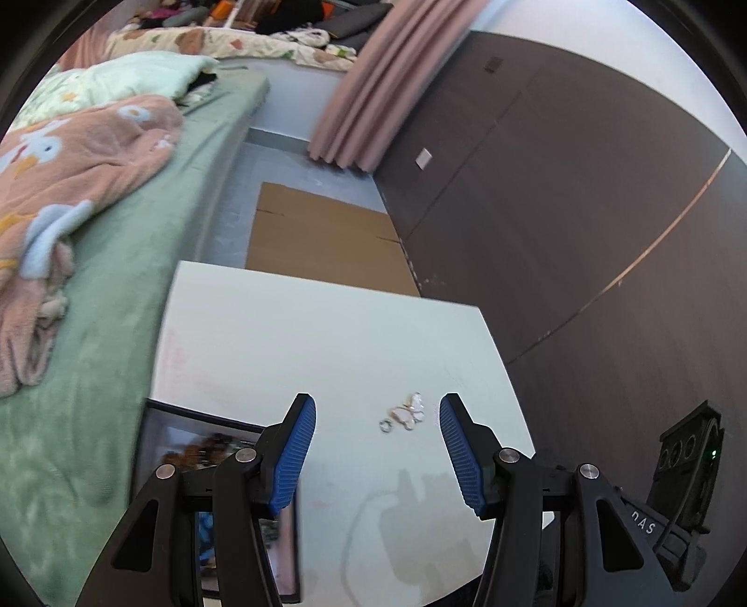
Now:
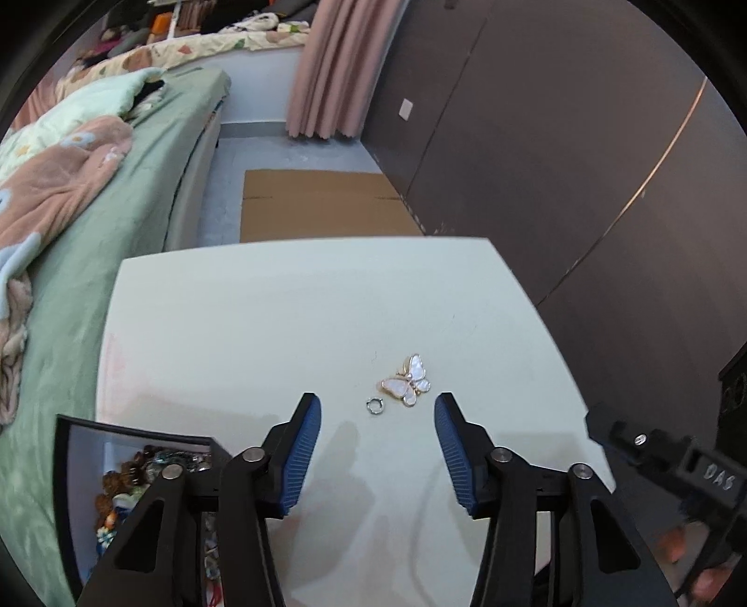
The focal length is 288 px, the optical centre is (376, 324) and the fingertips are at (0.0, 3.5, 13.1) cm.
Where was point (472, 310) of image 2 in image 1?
[458, 366]
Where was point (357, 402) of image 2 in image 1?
[373, 422]
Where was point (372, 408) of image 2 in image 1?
[384, 426]
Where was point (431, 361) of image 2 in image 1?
[426, 399]
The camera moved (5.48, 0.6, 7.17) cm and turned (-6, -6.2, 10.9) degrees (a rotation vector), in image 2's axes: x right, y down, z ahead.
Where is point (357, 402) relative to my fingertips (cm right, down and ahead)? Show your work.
Match in image 1: (373, 422)
Lens distortion: small
Corrected for the turn = (373, 422) rotated by (6, 6.2, -10.9) degrees = (419, 386)
Parallax in x = 419 - 357 = 62 px
Pixels from centre = 419 - 376 = 43 px
Depth = (focal length · move right - pixels from centre · move ahead) / parallax = (288 · 5.48 - 43 · 7.17) / 62 = (1578.24 - 308.31) / 62 = 1269.93 / 62 = 20.5 cm
Right of the camera ≈ -1.4 cm
Down from the camera ≈ 5.7 cm
Offset = (right, down, depth) - fingertips = (-1.4, 5.7, 20.5) - (0.0, 3.5, 13.1) = (-1.4, 2.2, 7.4) cm
Between the fingers? no
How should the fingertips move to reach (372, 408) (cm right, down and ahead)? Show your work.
Match in image 1: (384, 426)
Lens distortion: small
Corrected for the turn = (384, 426) rotated by (6, 6.2, -10.9) degrees = (431, 388)
Parallax in x = 431 - 372 = 59 px
Pixels from centre = 431 - 376 = 55 px
Depth = (focal length · move right - pixels from centre · move ahead) / parallax = (288 · 5.48 - 55 · 7.17) / 59 = (1578.24 - 394.35) / 59 = 1183.89 / 59 = 20.1 cm
Right of the camera = (x - centre x) · depth / focal length = (372 - 376) · 20.1 / 288 = -0.3 cm
Down from the camera = (y - centre y) · depth / focal length = (408 - 324) · 20.1 / 288 = 5.9 cm
Offset = (right, down, depth) - fingertips = (-0.3, 5.9, 20.1) - (0.0, 3.5, 13.1) = (-0.3, 2.4, 7.0) cm
Between the fingers? no
